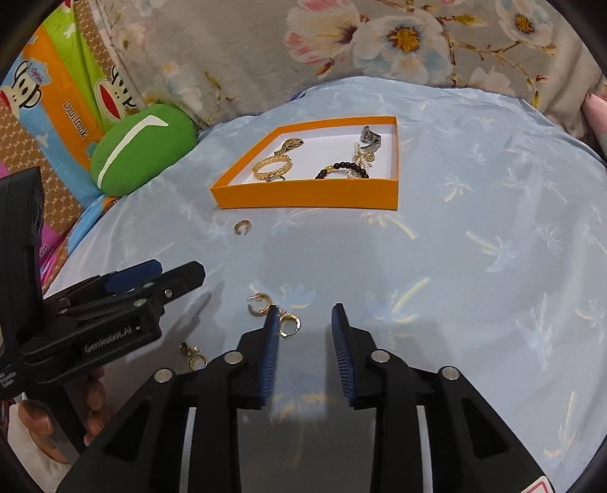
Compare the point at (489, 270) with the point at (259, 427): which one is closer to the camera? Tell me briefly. The point at (259, 427), I think.
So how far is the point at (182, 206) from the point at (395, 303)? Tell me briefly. Just about 319 mm.
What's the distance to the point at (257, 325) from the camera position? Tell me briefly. It's about 153 mm away.
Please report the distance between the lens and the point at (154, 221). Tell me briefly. Around 317 mm.
